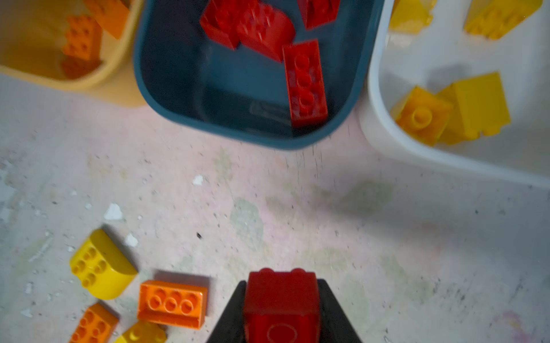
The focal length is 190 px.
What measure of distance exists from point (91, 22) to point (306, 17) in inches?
9.12

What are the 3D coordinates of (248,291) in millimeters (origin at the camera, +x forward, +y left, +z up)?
(73, 12, -41)

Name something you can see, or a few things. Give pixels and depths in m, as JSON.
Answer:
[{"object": "red lego", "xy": [281, 299], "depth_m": 0.070}]

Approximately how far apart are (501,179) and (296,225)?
0.142m

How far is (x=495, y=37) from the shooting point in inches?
6.78

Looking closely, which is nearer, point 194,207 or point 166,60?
point 166,60

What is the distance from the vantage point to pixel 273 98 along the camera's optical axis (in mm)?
195

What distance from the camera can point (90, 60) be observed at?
211mm

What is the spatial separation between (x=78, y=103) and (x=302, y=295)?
0.308m

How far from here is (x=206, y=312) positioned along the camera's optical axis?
19.3 centimetres

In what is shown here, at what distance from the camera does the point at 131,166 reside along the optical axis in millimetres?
211

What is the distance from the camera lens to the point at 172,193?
20.4cm

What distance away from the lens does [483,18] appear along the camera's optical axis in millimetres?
164

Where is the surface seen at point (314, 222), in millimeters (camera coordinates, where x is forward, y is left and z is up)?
(187, -34, -40)

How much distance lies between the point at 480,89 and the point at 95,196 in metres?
0.368

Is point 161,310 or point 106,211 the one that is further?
point 106,211

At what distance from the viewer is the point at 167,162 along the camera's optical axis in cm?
20.7
